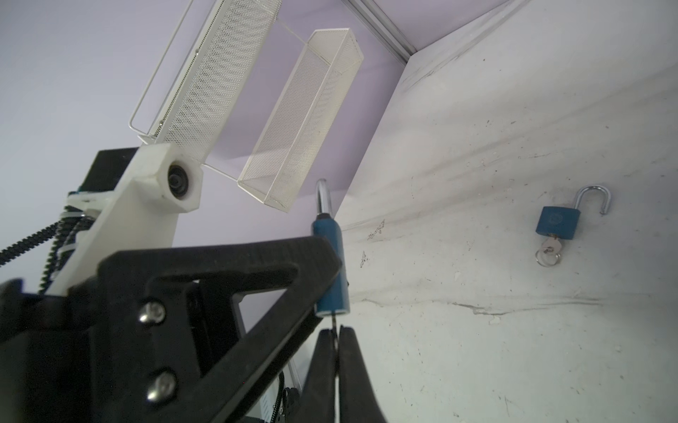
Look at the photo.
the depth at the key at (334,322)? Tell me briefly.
The key at (334,322) is at a depth of 0.09 m.
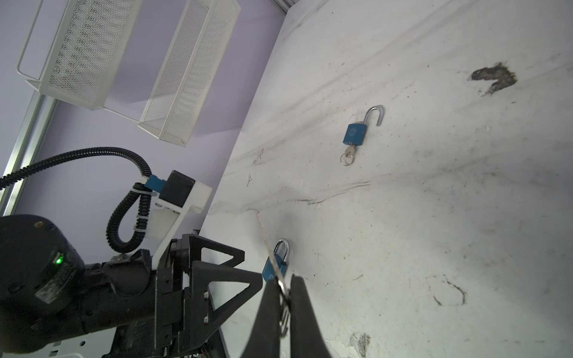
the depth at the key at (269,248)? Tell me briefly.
The key at (269,248) is at a depth of 0.29 m.
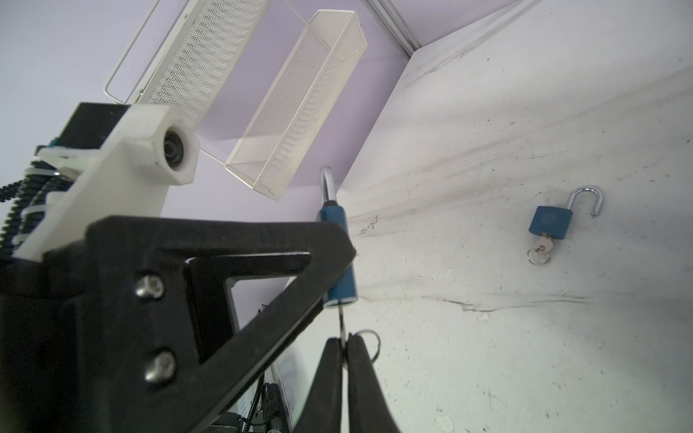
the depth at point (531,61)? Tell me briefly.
Point (531,61) is at a depth of 0.32 m.
